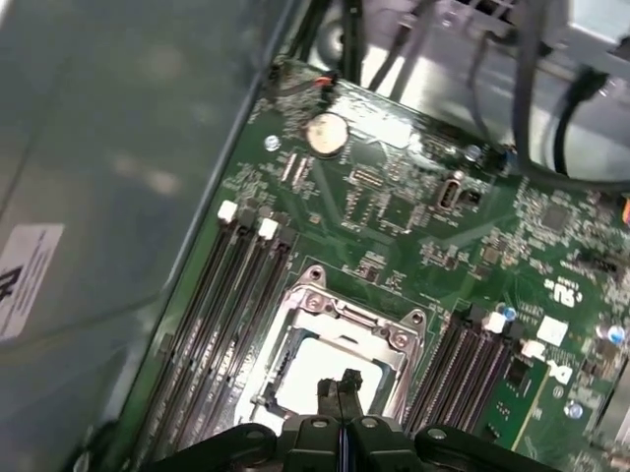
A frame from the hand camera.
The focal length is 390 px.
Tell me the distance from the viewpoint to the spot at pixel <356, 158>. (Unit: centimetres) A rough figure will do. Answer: Approx. 20 centimetres.
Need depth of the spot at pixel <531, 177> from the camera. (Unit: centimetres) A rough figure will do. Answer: Approx. 18 centimetres.
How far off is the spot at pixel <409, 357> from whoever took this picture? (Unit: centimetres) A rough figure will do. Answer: Approx. 19 centimetres.
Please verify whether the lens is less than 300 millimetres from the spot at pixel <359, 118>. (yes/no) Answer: Yes.
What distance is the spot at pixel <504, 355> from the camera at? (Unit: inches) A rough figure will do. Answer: Approx. 8 inches.
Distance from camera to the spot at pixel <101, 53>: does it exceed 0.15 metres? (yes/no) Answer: No.
